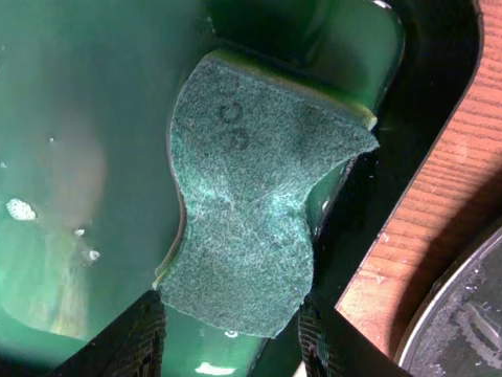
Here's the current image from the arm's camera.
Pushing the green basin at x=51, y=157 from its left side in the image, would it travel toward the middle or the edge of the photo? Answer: The middle
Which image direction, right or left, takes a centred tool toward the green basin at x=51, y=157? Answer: Left
